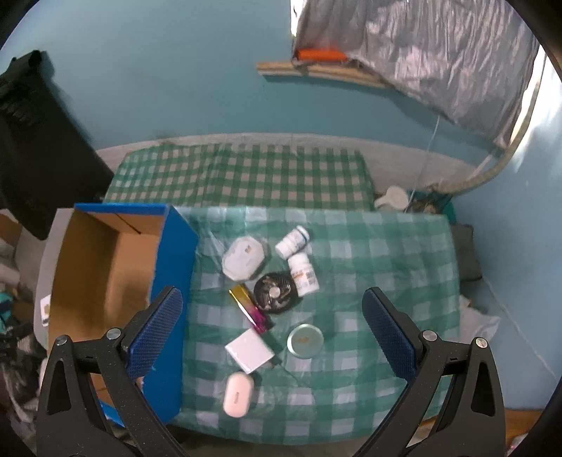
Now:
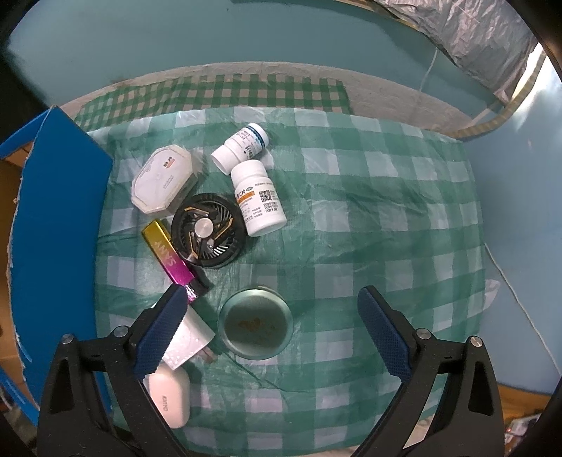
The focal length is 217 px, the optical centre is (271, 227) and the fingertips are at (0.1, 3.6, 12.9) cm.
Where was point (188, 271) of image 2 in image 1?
[261, 316]
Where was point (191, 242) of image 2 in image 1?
[266, 299]
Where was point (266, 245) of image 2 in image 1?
[307, 301]
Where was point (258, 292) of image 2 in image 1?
[306, 325]
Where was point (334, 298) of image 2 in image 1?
[346, 331]
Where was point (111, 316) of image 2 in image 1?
[197, 344]
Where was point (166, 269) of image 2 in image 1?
[247, 314]
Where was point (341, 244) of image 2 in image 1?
[350, 300]
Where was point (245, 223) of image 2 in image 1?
[297, 290]
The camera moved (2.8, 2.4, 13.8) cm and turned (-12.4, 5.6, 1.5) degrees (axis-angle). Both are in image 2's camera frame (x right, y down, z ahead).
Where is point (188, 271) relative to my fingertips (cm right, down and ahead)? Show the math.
Match in image 1: (261, 316)
Lens distortion: too large to triangulate
Depth by eye: about 16.7 cm
Right of the camera: about -6.8 cm
Down from the camera: about 3.6 cm
Offset = (right, down, depth) - fingertips = (-6.8, 3.6, 16.7) - (0.1, 3.6, 12.9) = (-6.9, 0.0, 3.8) cm
Between the fingers? no
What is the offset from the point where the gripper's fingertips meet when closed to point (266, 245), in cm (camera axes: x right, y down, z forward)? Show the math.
Match in image 1: (307, 301)
Lens distortion: too large to triangulate
Depth by eye: about 18.5 cm
Right of the camera = (x - centre x) * depth / focal length = (266 - 271) * 18.5 / 217 = -0.4 cm
Down from the camera = (y - centre y) * depth / focal length = (245 - 227) * 18.5 / 217 = 1.5 cm
Offset = (right, down, depth) - fingertips = (-0.4, 1.5, 18.5) - (0.1, 3.6, 12.9) = (-0.5, -2.1, 5.6) cm
Between the fingers? no
